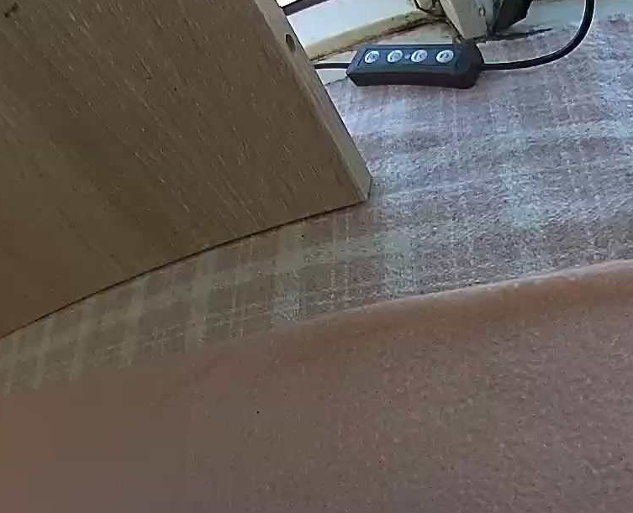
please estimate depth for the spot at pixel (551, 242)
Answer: 164 mm.
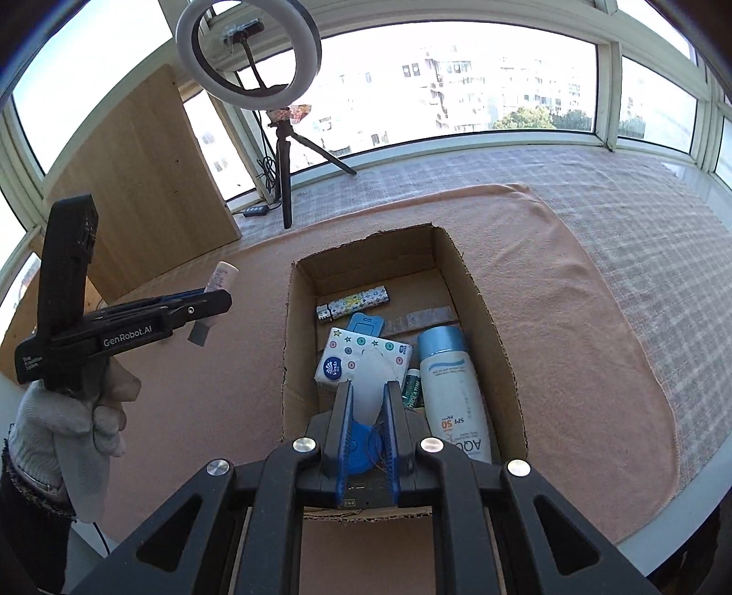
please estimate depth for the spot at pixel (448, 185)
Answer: 444 mm.
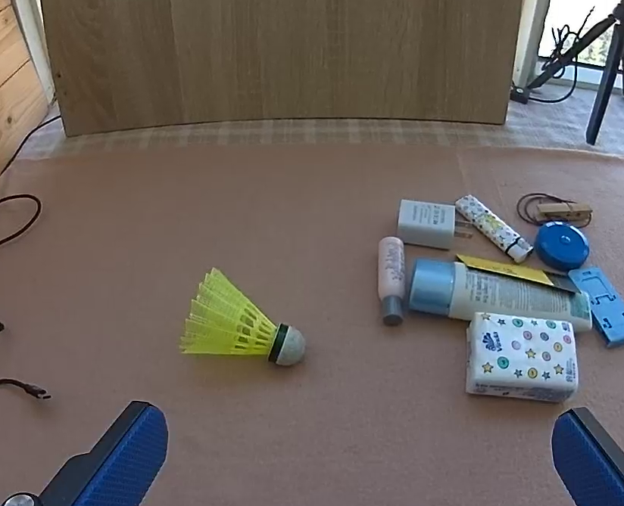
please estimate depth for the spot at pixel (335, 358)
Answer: 316 mm.
